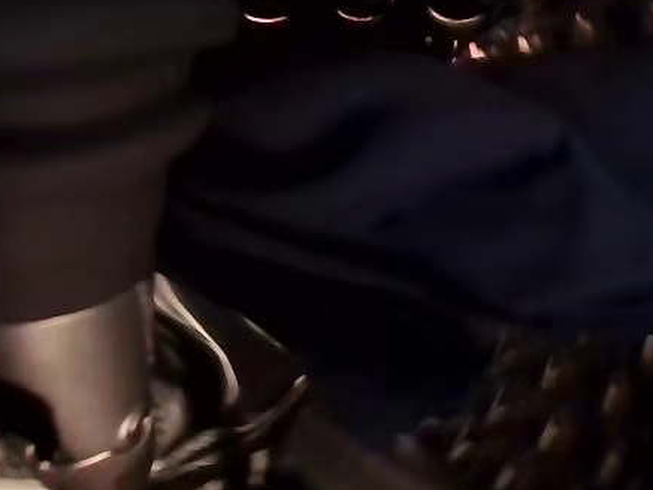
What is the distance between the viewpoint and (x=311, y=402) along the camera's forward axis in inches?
5.15

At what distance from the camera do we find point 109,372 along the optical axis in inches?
2.97

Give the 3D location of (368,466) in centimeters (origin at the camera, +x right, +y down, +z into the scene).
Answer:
(0.9, 4.6, 10.0)

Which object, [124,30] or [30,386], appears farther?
[30,386]

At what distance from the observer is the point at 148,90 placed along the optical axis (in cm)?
5.9

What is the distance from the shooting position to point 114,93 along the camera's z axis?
55mm

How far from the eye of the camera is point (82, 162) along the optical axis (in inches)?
2.22

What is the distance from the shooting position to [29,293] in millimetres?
64

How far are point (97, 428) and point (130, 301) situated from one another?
24mm

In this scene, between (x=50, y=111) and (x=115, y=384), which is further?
(x=115, y=384)

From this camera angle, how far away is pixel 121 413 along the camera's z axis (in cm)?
8.0

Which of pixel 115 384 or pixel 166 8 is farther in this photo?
pixel 115 384

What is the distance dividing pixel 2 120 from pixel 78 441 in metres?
0.06

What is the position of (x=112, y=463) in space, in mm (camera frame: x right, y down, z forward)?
(-38, 39, 82)

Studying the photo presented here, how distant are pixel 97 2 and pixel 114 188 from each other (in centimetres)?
2.3

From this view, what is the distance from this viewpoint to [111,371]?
0.248ft

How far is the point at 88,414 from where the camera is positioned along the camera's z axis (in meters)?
0.08

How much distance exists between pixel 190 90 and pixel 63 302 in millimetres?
36

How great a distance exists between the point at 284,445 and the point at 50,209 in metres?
0.09

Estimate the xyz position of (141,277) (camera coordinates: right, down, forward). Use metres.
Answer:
(-0.030, 0.005, 0.075)

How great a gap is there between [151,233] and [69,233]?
13 mm
